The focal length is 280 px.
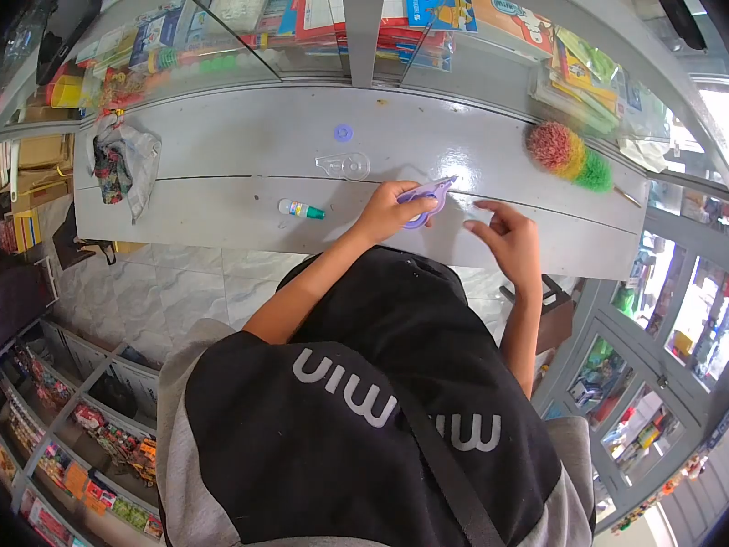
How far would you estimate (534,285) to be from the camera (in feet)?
0.92

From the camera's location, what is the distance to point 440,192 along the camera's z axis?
0.33 metres

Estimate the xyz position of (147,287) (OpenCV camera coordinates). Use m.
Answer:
(-1.420, 0.100, 1.427)

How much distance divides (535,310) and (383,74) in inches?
16.20

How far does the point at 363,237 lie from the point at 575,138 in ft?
1.39

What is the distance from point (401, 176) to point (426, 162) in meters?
0.05

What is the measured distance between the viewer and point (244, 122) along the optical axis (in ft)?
1.30

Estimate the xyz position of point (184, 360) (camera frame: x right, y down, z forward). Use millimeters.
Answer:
(-185, 90, 235)

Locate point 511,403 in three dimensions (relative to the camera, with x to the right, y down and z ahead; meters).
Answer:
(0.122, 0.109, 0.191)

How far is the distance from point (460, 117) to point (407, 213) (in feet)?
0.80

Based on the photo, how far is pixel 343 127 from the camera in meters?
0.41

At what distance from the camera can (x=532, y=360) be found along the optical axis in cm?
30.7

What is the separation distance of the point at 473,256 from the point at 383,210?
24.7cm

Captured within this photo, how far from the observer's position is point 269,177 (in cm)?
43.7

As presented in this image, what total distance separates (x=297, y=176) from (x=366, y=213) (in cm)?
17.5

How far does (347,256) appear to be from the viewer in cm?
33.8

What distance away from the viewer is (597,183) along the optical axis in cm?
39.7

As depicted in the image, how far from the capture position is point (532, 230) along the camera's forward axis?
0.915 ft
